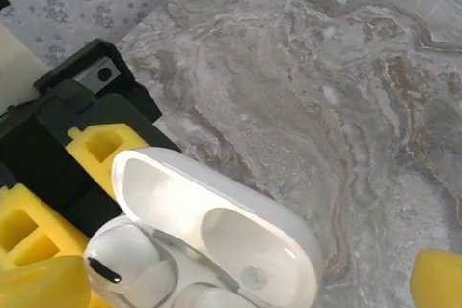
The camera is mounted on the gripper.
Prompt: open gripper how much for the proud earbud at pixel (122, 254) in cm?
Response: 1.4cm

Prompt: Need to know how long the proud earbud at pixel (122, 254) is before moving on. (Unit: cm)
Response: 2.1cm

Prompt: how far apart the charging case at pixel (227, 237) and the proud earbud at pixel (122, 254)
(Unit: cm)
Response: 2.5cm

